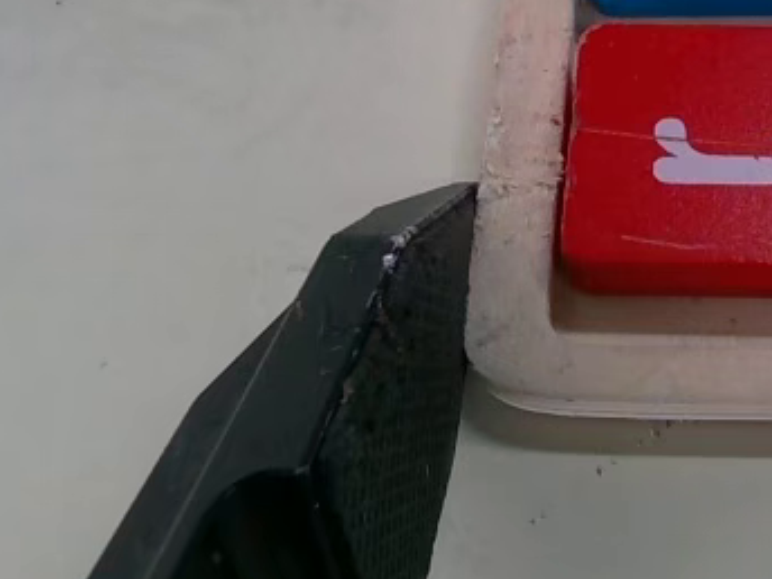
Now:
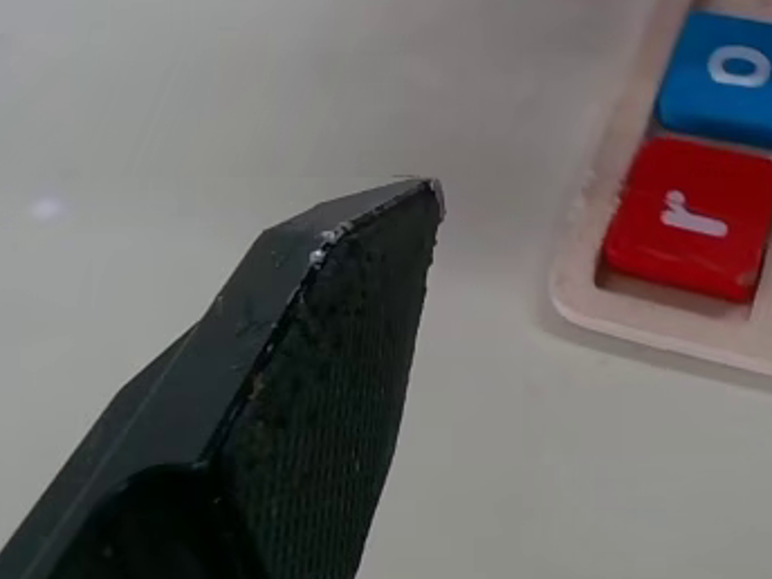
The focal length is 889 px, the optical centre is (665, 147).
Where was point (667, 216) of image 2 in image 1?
[665, 169]
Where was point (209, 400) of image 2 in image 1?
on the gripper
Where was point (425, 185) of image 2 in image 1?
on the gripper
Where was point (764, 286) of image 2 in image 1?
out of view
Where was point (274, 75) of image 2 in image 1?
out of view
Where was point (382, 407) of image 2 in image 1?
on the gripper
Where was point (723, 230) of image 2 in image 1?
out of view
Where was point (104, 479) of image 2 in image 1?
on the gripper
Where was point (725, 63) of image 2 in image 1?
out of view
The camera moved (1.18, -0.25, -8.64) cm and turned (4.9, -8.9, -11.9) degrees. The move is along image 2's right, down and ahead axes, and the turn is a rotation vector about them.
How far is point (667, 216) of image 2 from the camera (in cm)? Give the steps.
Same point in image 1: (665, 169)
Lens distortion: small
With the camera's turn undone = (665, 169) rotated by (-4.9, 8.9, 11.9) degrees = (791, 260)
Disparity in x = 791 − 667 = 124 px
Pixels from centre = 791 − 665 = 126 px
Depth = (focal length × move right − pixels from centre × move ahead) ÷ disparity = (889 × 1.18 − 126 × (-8.64)) ÷ 124 = (1049.02 − (-1088.64)) ÷ 124 = 2137.66 ÷ 124 = 17.2 cm
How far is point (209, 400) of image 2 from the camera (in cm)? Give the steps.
Same point in image 1: it moves with the camera, so can't triangulate
Estimated depth ≈ 5.9 cm
